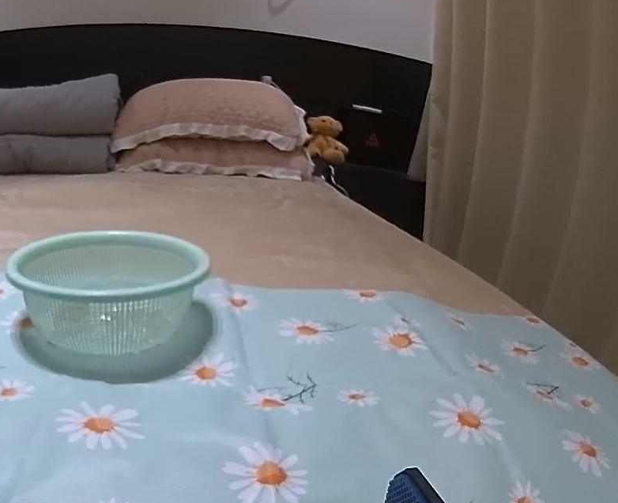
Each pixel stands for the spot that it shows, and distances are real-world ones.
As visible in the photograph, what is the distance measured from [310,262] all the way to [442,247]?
1202mm

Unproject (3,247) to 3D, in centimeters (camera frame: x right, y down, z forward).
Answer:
(-46.5, -2.2, 64.8)

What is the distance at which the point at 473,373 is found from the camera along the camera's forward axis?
0.470 metres

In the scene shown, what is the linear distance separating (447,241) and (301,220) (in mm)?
960

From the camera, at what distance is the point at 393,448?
13.77 inches

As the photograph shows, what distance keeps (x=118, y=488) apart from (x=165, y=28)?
1.950m

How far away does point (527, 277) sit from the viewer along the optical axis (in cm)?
140.8

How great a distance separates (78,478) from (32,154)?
4.736ft

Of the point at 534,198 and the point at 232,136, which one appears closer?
the point at 534,198

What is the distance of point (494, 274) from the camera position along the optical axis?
1.614 m

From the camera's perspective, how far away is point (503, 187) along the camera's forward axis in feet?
5.126

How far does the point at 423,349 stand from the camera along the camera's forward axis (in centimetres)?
50.9

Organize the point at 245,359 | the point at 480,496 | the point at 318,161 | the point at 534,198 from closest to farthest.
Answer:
the point at 480,496, the point at 245,359, the point at 534,198, the point at 318,161

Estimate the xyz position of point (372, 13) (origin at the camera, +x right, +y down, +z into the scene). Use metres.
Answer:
(0.356, -1.119, 2.096)

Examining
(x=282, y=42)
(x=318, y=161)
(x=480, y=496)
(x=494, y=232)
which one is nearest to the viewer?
(x=480, y=496)

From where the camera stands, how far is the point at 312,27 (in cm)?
204.2

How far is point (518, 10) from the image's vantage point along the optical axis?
4.579ft

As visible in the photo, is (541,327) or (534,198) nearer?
(541,327)

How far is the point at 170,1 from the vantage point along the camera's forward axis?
6.043ft

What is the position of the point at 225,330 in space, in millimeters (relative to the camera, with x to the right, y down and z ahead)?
(-86, 82, 496)

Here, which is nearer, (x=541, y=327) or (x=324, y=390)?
(x=324, y=390)

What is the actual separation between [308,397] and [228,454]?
10.6 cm

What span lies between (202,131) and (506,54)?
42.84 inches
